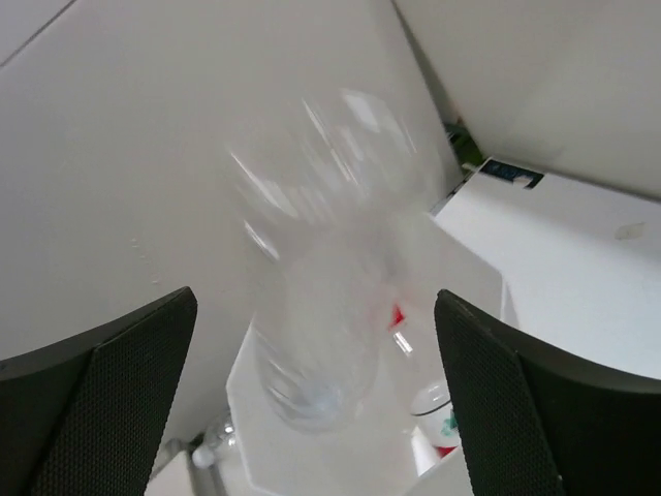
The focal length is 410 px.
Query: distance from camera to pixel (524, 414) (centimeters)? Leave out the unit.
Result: 8.3
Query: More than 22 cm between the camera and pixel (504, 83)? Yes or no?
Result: yes
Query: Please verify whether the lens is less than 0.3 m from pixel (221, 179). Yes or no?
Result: no
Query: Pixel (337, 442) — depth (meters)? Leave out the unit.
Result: 0.372
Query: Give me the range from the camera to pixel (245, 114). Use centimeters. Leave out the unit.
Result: 53.7
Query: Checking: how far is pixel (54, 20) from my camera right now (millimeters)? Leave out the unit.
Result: 405
